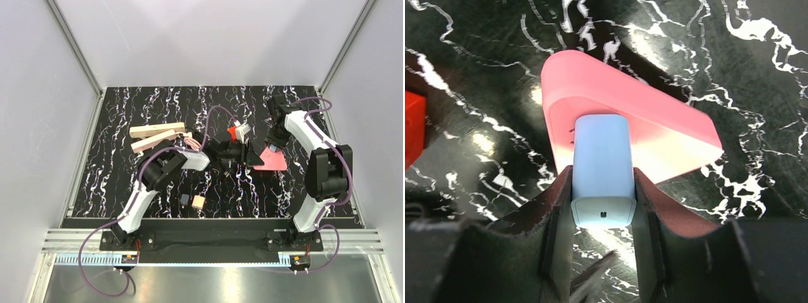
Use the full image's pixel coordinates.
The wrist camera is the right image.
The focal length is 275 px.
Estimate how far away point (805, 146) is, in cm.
24.8
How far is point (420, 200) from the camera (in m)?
0.27
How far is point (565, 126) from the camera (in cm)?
14.3
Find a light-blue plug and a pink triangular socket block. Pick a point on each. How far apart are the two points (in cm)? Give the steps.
Light-blue plug: pixel (603, 156), depth ≈ 12.4 cm
Pink triangular socket block: pixel (660, 124), depth ≈ 15.5 cm
Difference across the image ≈ 3.6 cm
Depth difference = 15.5 − 12.4 = 3.1 cm
Distance = √(difference across the image² + depth difference²) = √(3.6² + 3.1²) = 4.8 cm
